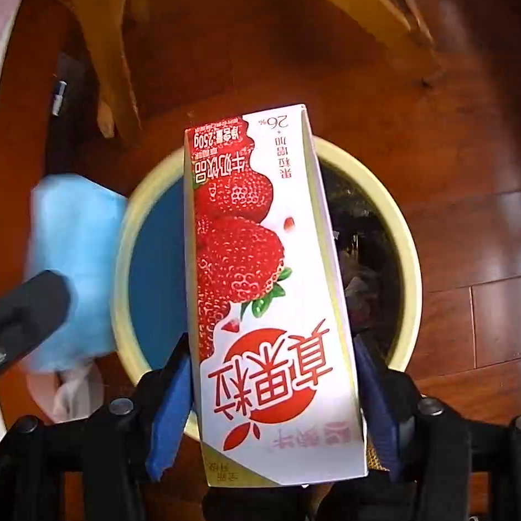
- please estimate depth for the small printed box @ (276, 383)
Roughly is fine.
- The depth is 10 centimeters.
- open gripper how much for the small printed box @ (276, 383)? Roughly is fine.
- I'd say 5 centimeters.
